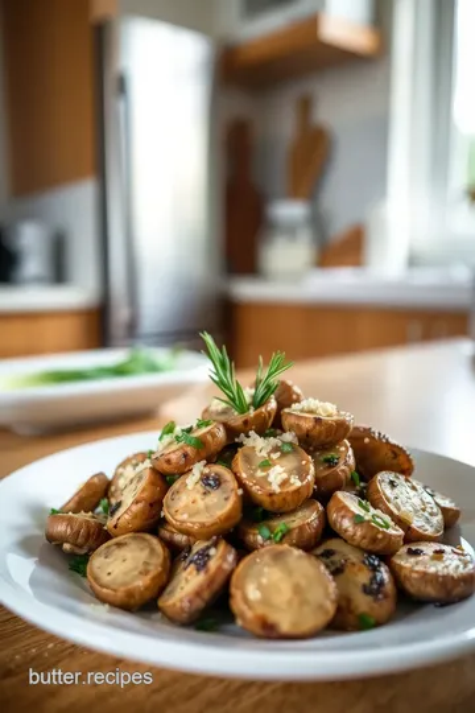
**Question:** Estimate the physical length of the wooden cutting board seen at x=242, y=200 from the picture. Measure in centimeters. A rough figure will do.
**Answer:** That's around 44 cm.

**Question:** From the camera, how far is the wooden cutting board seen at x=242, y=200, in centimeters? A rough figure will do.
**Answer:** Maybe 293 cm.

